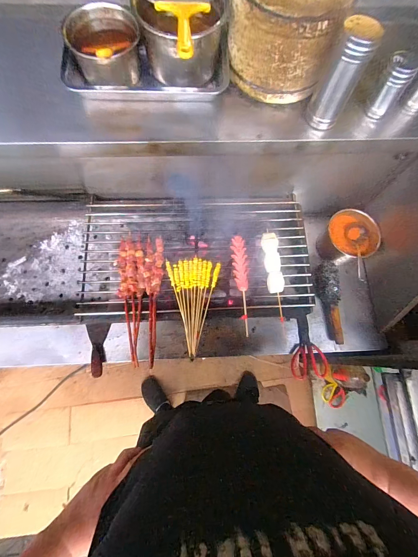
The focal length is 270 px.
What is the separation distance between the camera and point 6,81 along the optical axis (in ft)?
4.956

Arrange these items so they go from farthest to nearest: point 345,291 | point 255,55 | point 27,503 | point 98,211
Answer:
point 27,503, point 345,291, point 98,211, point 255,55

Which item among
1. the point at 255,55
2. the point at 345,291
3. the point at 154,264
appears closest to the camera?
the point at 255,55

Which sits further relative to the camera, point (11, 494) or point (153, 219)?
point (11, 494)

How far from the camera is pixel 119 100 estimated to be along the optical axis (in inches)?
20.93

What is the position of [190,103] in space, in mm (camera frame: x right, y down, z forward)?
(-37, -345, 540)

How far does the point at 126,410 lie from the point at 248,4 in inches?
58.68

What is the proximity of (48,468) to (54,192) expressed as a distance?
1274mm

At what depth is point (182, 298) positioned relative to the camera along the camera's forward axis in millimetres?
665

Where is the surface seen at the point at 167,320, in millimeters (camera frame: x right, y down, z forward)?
(-121, 122, 797)

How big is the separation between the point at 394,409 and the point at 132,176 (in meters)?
0.908

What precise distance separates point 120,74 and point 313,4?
342 millimetres

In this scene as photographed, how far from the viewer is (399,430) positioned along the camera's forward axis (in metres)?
0.712

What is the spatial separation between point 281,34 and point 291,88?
0.098 meters

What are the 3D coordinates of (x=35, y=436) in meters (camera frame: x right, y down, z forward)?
(-0.817, 0.742, 1.287)

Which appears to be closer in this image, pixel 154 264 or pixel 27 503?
pixel 154 264

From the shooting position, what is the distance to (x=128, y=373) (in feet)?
4.543

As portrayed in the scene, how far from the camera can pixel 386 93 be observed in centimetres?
50.7

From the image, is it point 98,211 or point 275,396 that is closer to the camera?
point 98,211

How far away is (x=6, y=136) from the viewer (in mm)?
1581

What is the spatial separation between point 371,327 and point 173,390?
36.06 inches

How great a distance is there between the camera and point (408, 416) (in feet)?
2.317

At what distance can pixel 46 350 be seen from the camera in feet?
2.569
